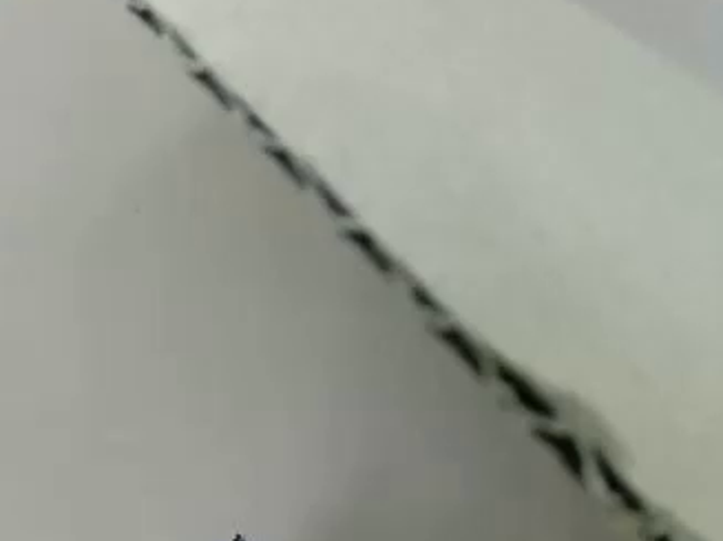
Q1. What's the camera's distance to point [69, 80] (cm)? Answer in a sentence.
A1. The depth is 29.9 centimeters.

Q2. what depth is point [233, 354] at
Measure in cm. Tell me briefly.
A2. Approximately 26.6 centimeters.

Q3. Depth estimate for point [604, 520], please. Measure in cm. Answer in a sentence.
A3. That's 22.8 centimeters.

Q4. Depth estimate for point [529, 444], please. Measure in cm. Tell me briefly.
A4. Estimated at 23.7 centimeters.

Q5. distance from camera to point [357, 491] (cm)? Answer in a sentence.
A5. It's roughly 25.0 centimeters from the lens.

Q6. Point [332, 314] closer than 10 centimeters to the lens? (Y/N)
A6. N

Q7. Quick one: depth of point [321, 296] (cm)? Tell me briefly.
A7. Approximately 26.0 centimeters.

